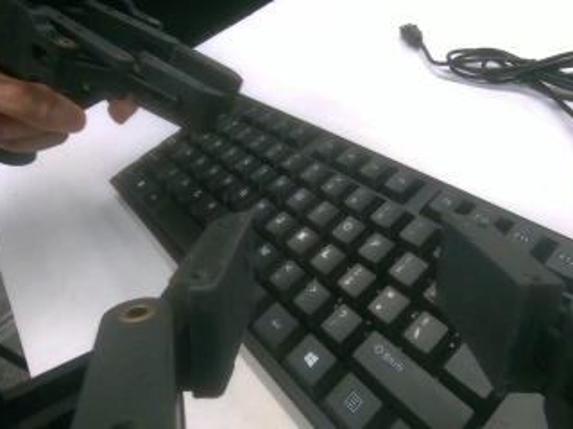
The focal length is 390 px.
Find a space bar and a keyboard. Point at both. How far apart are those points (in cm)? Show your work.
Space bar: at (427, 401), depth ≈ 13.5 cm
Keyboard: at (357, 345), depth ≈ 15.8 cm
Offset across the image ≈ 2.5 cm
Depth offset = 15.8 − 13.5 = 2.3 cm
Straight-line distance = √(offset across the image² + depth offset²) = √(2.5² + 2.3²) = 3.4 cm
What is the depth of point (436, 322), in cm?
15.2
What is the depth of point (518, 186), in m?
0.214
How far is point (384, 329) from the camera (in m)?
0.159
